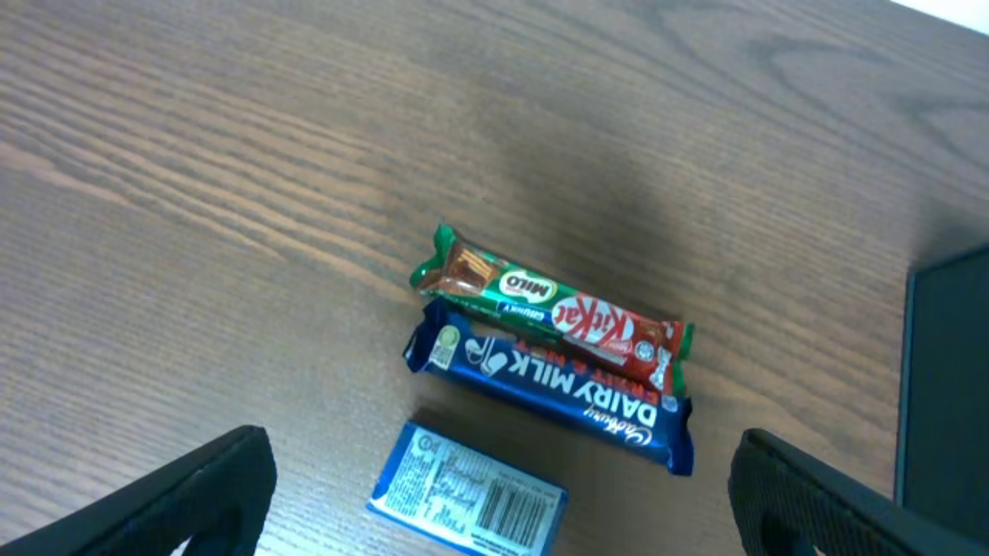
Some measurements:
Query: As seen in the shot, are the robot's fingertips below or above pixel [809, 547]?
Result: above
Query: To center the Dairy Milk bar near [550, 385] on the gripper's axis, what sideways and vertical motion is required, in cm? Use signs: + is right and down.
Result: 2, 7
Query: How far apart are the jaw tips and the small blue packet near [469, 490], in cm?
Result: 12
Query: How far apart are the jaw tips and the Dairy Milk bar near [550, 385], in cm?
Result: 14
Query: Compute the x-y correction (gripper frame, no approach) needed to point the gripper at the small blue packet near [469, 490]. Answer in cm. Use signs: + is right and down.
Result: -1, 10
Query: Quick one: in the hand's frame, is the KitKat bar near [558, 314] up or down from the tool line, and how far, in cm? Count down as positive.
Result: 5
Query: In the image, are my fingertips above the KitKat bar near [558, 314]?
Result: no
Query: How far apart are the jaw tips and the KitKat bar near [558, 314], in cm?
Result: 15
